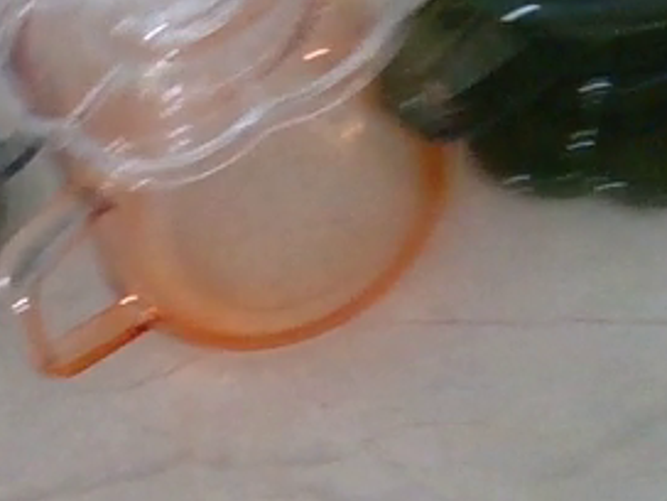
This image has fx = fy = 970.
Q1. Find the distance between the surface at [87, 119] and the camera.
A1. Looks like 198 millimeters.

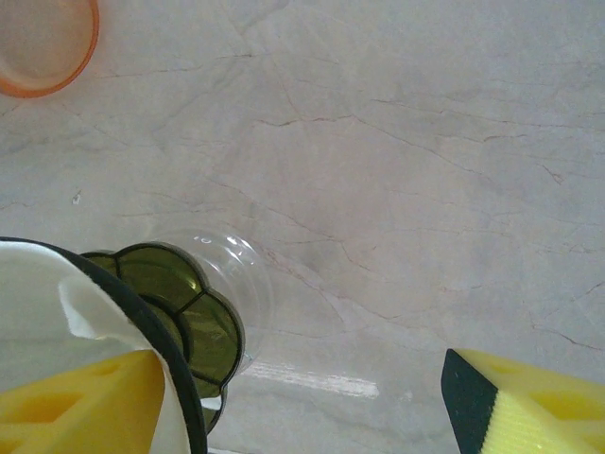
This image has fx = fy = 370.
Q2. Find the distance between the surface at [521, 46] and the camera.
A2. Looks like 249 millimeters.

